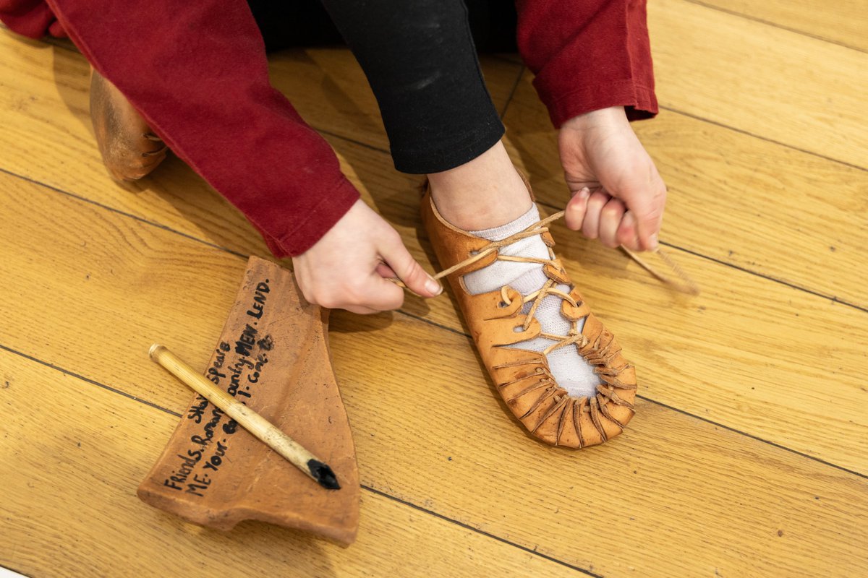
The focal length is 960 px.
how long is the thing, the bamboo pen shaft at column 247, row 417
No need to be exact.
Roughly 16 cm.

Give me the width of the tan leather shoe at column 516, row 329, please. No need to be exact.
Looks like 9 cm.

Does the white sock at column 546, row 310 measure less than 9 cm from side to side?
Yep.

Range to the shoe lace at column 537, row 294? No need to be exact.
I'd say 71 cm.

